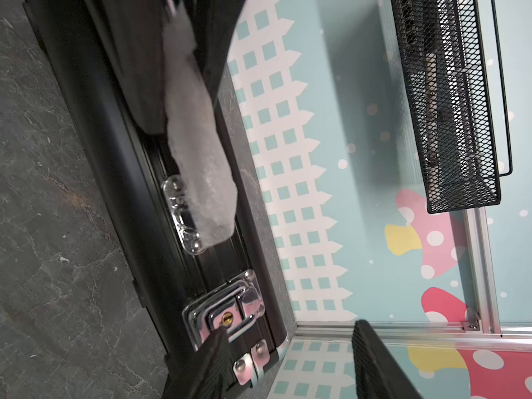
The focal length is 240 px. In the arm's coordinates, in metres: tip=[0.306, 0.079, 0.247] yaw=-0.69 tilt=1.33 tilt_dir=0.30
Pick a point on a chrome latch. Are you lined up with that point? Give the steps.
Chrome latch: at (232, 306)
Going straight down, the gripper lands at: (2, 343)
Offset right in the picture ≈ -0.004 m
Offset up in the picture ≈ 0.015 m
Picture right, in the arm's axes = (cos(yaw), sin(yaw)) = (cos(-0.69), sin(-0.69)) = (0.771, -0.637)
Picture up, in the arm's axes = (-sin(yaw), cos(yaw)) = (0.637, 0.771)
Move = offset right · picture right + offset up · picture up = -0.004 · (0.771, -0.637) + 0.015 · (0.637, 0.771) = (0.006, 0.014) m
Target = tip + move = (0.306, 0.079) + (0.006, 0.014) = (0.312, 0.093) m
Distance to move = √(0.006² + 0.014²) = 0.015 m
Lined up (within 0.02 m)? 0.015 < 0.02, so yes
